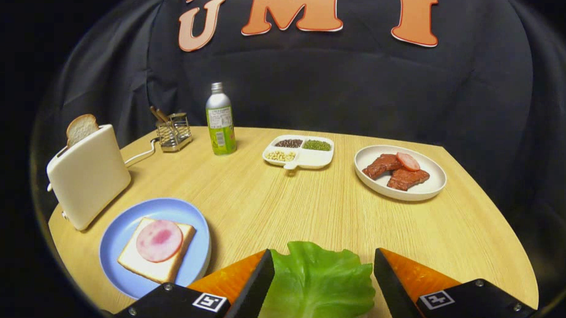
(1) I want to know how far the point at x=485, y=133 is from the camera.
Solution: approximately 433 millimetres
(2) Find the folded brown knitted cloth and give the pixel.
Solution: no folded brown knitted cloth in view
(3) Which one is more in the foreground, the point at x=180, y=193 or the point at x=206, y=220?
Solution: the point at x=206, y=220
(4) Locate the leafy greens and estimate the distance from the camera (millimetres).
Solution: x=315, y=290, 142 millimetres
(5) Find the wooden table and give the pixel.
Solution: x=307, y=207
